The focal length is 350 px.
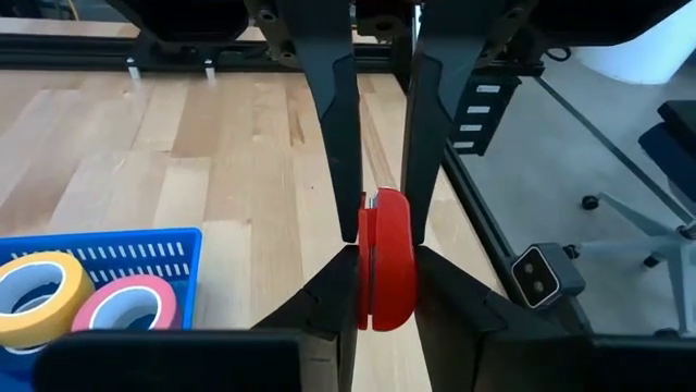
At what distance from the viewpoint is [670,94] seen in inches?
109.16

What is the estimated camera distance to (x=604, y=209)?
1.714m

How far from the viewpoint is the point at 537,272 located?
12.05 inches

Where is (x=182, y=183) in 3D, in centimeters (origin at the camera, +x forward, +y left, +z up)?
(38.6, 18.6, 1.8)

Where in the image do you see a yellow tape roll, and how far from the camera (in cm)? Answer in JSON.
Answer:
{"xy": [39, 294], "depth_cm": 25.5}

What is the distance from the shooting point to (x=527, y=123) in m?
2.187

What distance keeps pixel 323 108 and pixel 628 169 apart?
2.454 metres

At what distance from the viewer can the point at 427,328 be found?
84 mm

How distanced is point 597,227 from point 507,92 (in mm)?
1318

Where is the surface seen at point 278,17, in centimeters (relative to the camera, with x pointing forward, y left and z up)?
(10.9, 2.3, 5.6)

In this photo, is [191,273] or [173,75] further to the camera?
[173,75]

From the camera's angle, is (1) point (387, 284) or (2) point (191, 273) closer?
(1) point (387, 284)

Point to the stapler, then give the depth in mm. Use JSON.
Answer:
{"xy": [387, 261], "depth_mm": 97}

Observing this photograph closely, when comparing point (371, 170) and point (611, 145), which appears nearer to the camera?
point (371, 170)

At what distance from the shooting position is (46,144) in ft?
1.329

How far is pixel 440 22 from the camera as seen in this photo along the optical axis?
0.318 ft

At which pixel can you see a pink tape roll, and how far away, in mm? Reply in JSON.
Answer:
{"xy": [124, 310], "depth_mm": 245}

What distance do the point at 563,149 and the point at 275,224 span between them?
2147 millimetres

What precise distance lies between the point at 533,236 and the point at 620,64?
2.260 meters

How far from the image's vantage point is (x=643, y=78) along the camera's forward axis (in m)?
2.824
